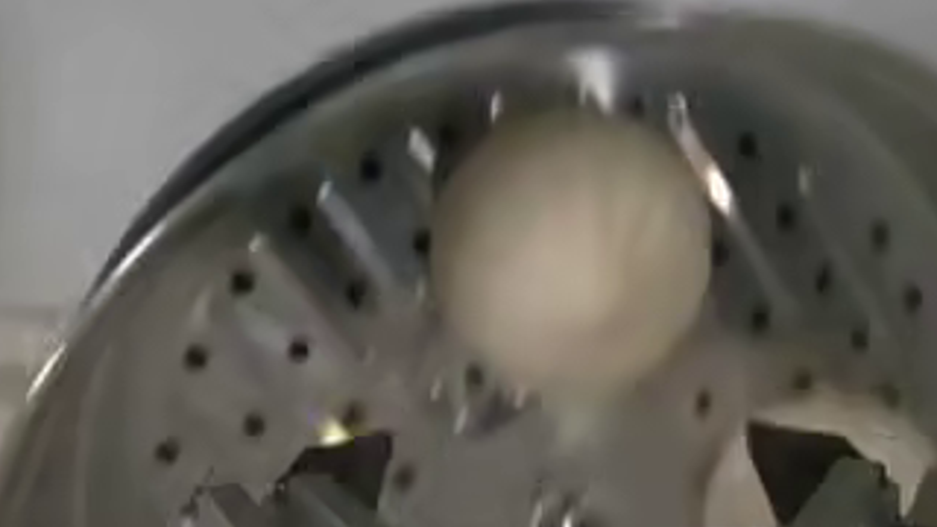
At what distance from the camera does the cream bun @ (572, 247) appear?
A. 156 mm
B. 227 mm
B.
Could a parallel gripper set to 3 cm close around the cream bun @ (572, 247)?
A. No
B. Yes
A.
